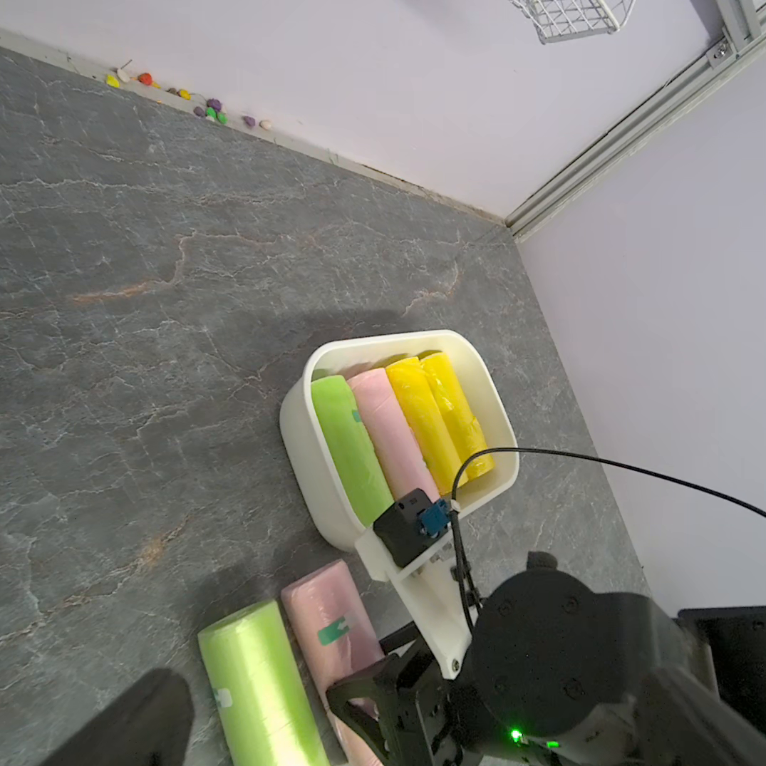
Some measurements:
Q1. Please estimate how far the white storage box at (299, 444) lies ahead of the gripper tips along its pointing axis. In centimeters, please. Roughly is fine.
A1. about 26 cm

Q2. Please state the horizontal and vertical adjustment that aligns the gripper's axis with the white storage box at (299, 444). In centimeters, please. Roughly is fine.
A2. 8 cm left / 10 cm down

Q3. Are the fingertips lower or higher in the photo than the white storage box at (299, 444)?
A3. lower

